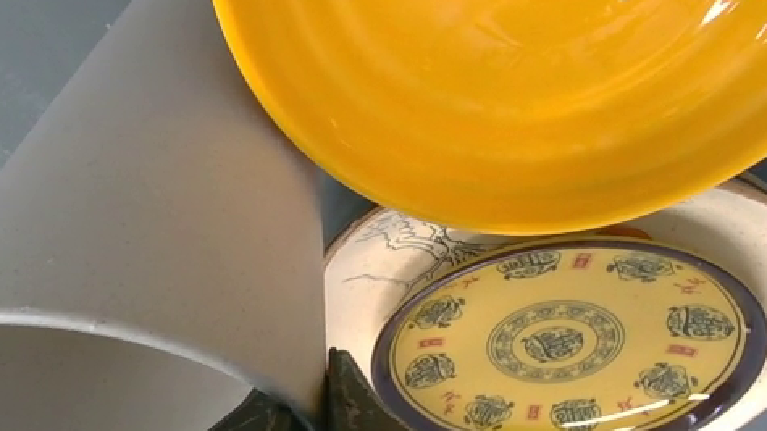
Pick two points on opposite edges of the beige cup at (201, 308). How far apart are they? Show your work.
Actual size ≈ 7.4 cm
Opposite edges: (9, 162), (318, 398)
Size in the image = √((318 - 9)² + (398 - 162)²) = 389 px
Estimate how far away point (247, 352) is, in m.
0.101
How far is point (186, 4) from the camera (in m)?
0.160
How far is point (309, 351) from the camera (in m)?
0.118
